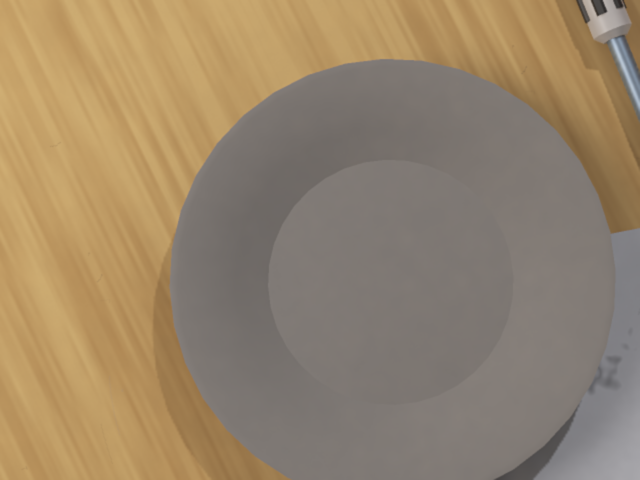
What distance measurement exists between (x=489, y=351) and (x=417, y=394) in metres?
0.033

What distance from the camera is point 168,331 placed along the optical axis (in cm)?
63.8

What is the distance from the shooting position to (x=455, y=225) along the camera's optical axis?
637 mm

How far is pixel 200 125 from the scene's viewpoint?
0.645 m

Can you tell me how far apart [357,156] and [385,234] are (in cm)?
3.3

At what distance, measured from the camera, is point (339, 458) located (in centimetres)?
61.8

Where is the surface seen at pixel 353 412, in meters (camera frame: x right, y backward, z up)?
(0.013, -0.628, -0.067)

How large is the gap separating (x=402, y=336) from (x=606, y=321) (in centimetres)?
8.0

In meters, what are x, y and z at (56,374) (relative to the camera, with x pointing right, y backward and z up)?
(-0.104, -0.637, -0.053)

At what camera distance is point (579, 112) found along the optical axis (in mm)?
646

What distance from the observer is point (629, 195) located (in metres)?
0.643

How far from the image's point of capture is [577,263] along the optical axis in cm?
62.4

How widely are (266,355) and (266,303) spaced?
21 millimetres

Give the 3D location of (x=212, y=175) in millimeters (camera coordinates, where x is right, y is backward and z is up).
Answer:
(-42, -623, 25)

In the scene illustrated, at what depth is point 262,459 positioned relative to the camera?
2.009ft

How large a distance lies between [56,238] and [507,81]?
19.2 centimetres

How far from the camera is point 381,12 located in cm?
64.9

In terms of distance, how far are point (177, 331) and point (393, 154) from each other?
0.364 ft
